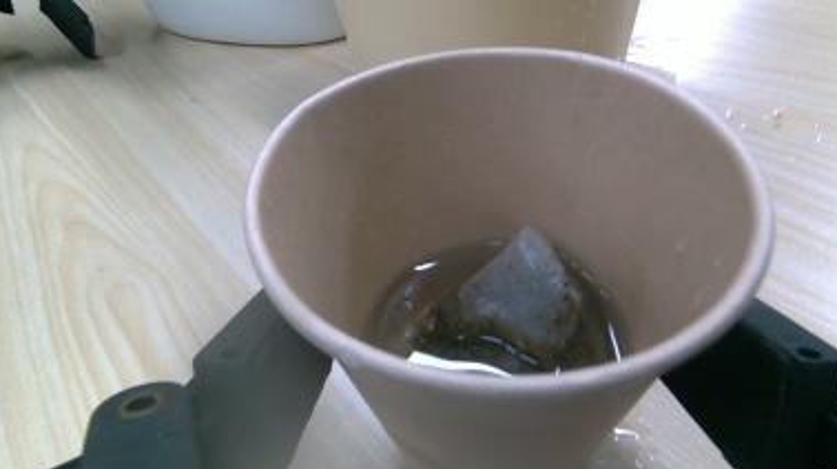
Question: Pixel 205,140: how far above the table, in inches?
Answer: 0.0

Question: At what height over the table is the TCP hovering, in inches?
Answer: 1.4

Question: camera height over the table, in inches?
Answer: 4.9

